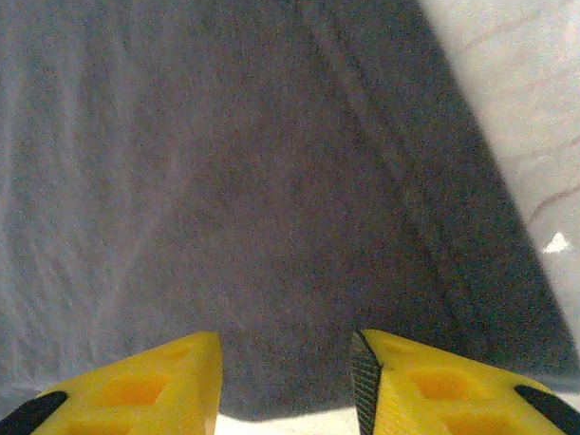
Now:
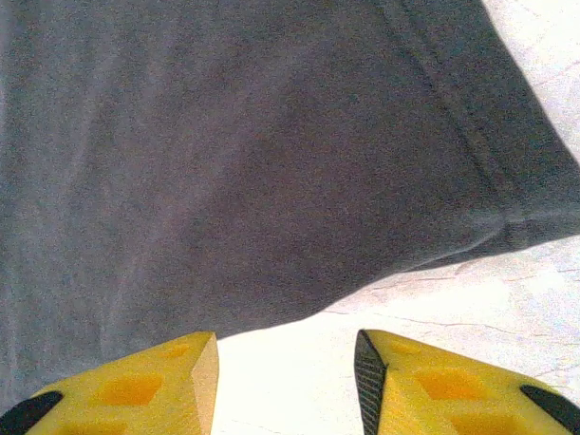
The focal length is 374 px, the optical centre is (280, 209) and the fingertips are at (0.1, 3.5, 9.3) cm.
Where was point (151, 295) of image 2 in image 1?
[139, 299]
